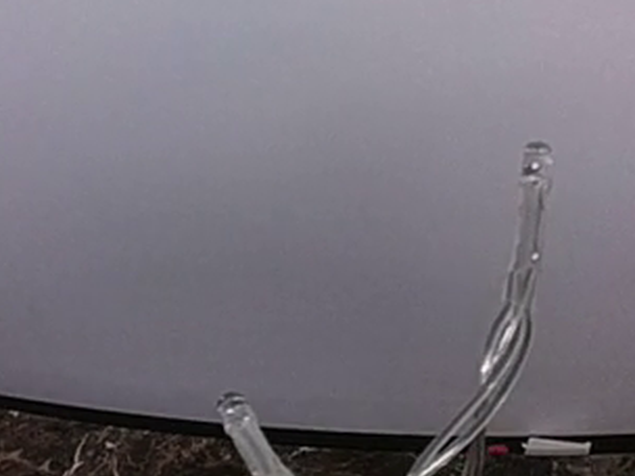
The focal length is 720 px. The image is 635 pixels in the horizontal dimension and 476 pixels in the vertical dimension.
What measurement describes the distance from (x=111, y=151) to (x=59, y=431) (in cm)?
37.6

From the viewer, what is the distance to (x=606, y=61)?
44.3cm

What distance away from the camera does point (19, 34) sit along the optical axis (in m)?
0.558

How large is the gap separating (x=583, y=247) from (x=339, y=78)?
228 mm

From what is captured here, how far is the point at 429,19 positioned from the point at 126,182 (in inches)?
11.96

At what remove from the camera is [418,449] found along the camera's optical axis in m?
0.665

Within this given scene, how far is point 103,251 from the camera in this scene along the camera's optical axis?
2.209 ft

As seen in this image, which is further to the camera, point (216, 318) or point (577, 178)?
point (216, 318)

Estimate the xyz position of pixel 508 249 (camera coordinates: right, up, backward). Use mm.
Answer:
(150, -10, -549)

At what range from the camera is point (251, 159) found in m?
0.567

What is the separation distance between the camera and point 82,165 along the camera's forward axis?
2.034ft

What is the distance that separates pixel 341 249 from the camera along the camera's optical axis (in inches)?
23.30

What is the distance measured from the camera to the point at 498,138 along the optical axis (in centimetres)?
49.9

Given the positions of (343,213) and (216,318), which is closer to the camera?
(343,213)

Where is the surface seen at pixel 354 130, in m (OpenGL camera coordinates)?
(0.027, 0.080, -0.526)

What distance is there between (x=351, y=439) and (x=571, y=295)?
10.59 inches

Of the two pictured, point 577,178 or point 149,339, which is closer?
point 577,178

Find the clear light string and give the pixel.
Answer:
(502, 320)
